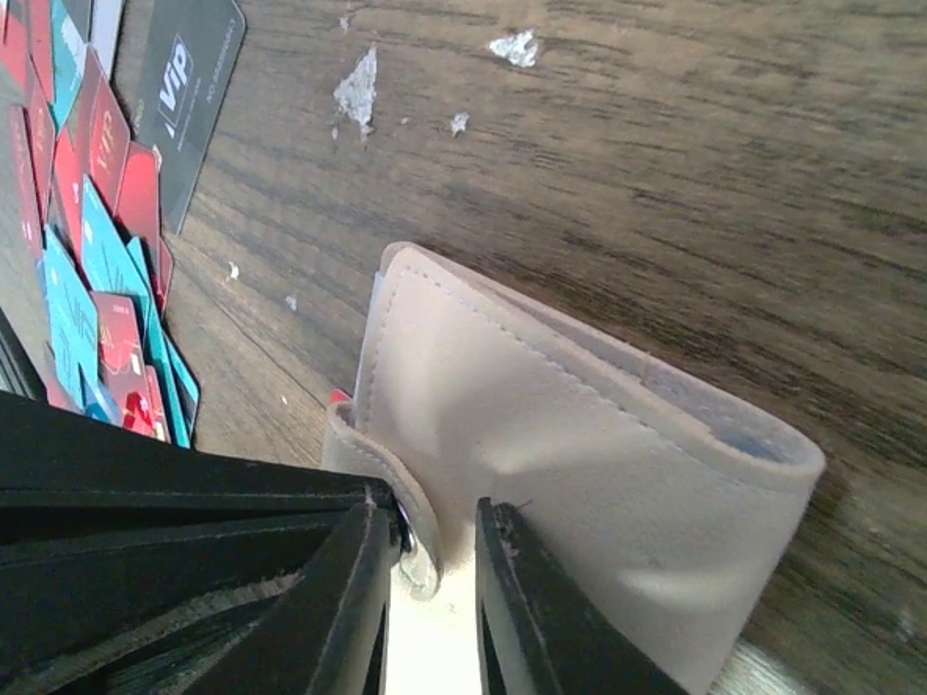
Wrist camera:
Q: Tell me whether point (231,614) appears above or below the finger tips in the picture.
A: below
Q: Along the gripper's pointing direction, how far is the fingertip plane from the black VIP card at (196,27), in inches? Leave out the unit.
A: 4.9
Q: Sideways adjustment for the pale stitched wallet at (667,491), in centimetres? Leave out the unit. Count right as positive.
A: 2.9
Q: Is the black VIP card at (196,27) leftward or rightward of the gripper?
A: left
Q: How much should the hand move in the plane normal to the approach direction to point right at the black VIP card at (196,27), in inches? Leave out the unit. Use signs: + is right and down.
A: -2.7, -2.9
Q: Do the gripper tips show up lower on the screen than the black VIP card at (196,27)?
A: yes
